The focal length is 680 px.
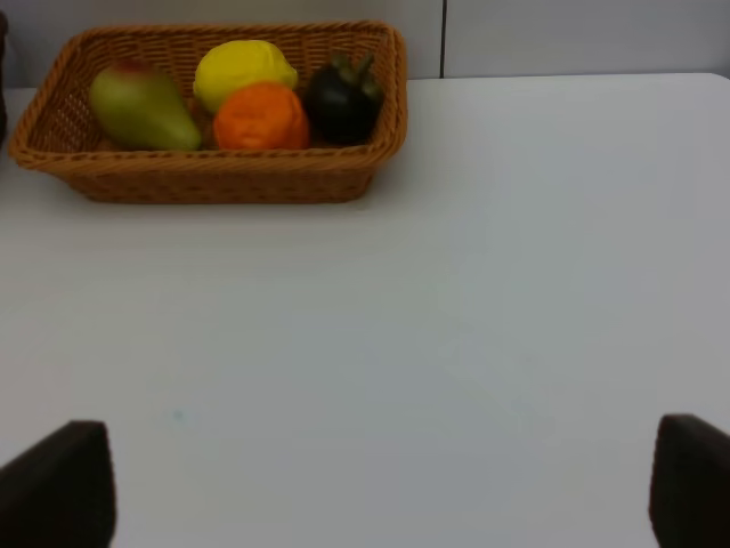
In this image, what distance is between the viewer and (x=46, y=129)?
53.8 cm

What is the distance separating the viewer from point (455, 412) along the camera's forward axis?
41.3cm

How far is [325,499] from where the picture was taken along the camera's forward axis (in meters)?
0.379

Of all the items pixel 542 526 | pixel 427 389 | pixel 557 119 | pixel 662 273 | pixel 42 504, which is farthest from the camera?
pixel 557 119

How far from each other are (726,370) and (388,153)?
0.848 feet

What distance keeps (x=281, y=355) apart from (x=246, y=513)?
0.106 meters

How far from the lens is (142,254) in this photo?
0.519 metres

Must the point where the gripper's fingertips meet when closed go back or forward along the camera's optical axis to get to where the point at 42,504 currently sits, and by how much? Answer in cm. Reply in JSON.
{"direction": "back", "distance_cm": 2.4}

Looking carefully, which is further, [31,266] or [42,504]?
[31,266]

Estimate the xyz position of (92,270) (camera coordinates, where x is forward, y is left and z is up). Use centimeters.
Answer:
(50.8, 19.8, 0.6)

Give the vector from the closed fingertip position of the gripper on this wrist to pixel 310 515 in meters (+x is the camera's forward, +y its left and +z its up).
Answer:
(0.254, 0.033, -0.097)

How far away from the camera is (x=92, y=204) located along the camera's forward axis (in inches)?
22.00

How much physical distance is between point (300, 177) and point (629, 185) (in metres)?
0.260

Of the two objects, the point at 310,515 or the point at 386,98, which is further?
the point at 386,98

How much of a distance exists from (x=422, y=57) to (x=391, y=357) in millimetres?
332

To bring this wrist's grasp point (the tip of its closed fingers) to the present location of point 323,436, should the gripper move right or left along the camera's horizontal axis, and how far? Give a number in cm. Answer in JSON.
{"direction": "left", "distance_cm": 2.8}

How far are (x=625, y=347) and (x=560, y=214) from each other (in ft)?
0.423

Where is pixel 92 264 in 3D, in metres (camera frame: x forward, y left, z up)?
(0.513, 0.200, 0.011)

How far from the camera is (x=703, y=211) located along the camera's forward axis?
524mm

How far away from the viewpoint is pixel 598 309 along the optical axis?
0.463 meters

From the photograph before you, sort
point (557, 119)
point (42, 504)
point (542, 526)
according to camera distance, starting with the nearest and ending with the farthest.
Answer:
point (42, 504) → point (542, 526) → point (557, 119)

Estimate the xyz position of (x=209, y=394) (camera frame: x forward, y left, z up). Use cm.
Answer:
(43.0, 9.6, -7.2)

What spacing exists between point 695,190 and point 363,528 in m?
0.371

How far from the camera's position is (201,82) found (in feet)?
1.889

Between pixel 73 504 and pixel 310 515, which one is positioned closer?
pixel 73 504

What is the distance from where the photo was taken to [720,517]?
3.89 inches

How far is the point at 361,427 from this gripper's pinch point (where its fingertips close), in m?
0.295
